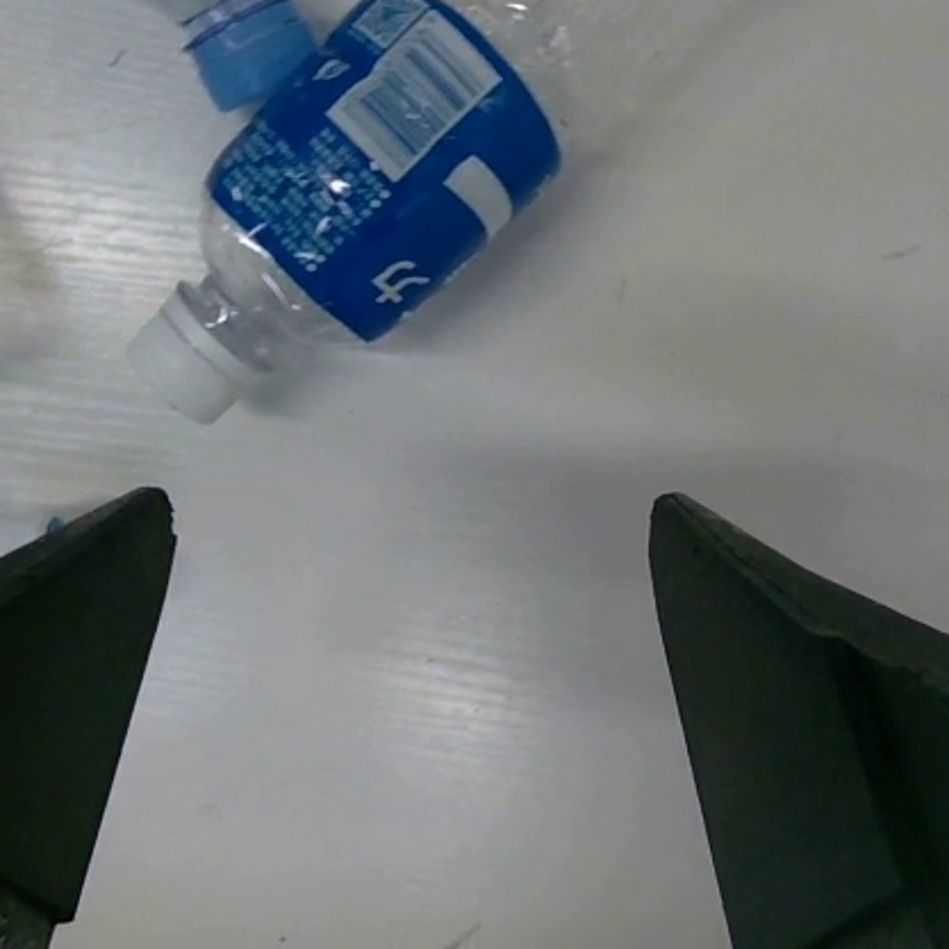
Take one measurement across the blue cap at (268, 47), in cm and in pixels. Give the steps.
Physical size ≈ 3.1 cm
Opposite edges: (203, 80), (309, 27)
Size in pixels = √((309 - 203)² + (80 - 27)²) = 119 px
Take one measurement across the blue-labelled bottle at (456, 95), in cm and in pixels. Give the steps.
Physical size ≈ 6.0 cm
Opposite edges: (363, 0), (545, 185)
Size in pixels = √((545 - 363)² + (185 - 0)²) = 260 px
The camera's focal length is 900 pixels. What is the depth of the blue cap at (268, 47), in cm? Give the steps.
Depth = focal length × physical size / size in pixels = 900 × 3.1 / 119 = 23.4 cm
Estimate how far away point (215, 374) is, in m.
0.22
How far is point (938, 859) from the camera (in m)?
0.06
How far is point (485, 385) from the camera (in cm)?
26.8
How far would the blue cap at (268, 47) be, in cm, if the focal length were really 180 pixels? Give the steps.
Depth = focal length × physical size / size in pixels = 180 × 3.1 / 119 = 4.7 cm
